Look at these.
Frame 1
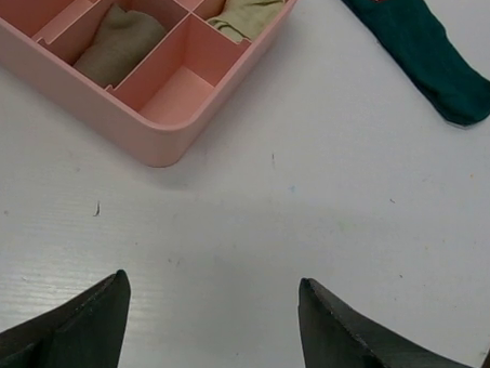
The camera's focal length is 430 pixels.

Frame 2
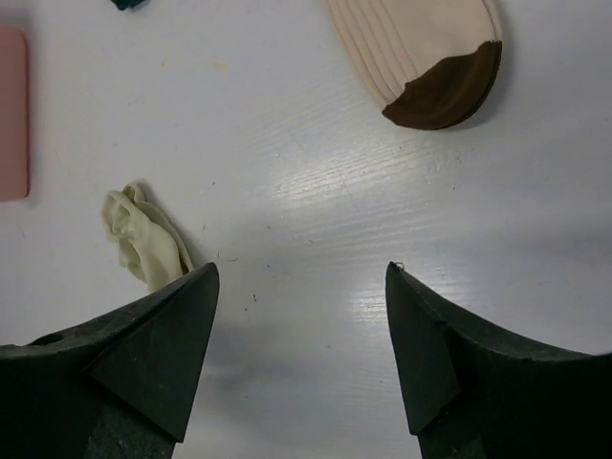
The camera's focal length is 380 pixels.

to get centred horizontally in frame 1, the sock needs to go right.
